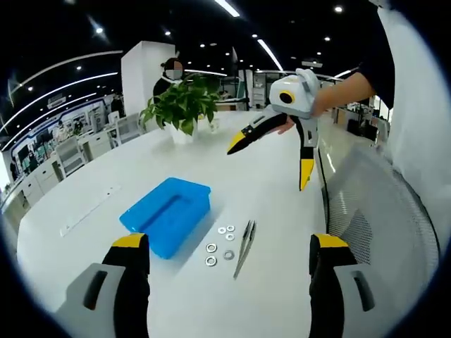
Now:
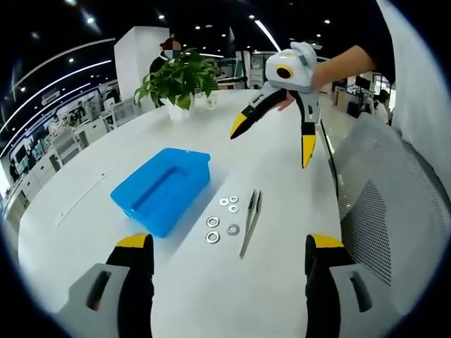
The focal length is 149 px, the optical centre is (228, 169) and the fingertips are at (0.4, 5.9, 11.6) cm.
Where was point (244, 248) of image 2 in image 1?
[237, 270]
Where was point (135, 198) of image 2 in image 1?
[141, 222]
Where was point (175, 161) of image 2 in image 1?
[178, 190]
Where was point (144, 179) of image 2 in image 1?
[149, 206]
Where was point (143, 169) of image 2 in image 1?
[148, 197]
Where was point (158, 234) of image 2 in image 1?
[163, 256]
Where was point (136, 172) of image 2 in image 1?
[142, 199]
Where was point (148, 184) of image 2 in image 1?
[153, 210]
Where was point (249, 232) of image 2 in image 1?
[242, 258]
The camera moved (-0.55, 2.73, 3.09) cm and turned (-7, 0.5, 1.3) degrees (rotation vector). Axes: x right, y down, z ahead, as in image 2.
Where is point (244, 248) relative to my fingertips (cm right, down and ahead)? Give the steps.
Same point in image 1: (237, 270)
Lens distortion: too large to triangulate
Depth: about 17.4 cm
Right of the camera: about 2.0 cm
Down from the camera: about 10.2 cm
From the fingertips = (right, down, depth) - fingertips = (2.0, 10.2, 17.4) - (0.4, 5.9, 11.6) = (1.6, 4.3, 5.8) cm
Between the fingers? no
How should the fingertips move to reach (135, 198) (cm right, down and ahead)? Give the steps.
Same point in image 1: (141, 222)
Lens distortion: too large to triangulate
Depth: about 24.5 cm
Right of the camera: about -18.0 cm
Down from the camera: about 5.7 cm
From the fingertips = (right, down, depth) - fingertips = (-18.0, 5.7, 24.5) - (0.4, 5.9, 11.6) = (-18.4, -0.2, 12.9) cm
Between the fingers? no
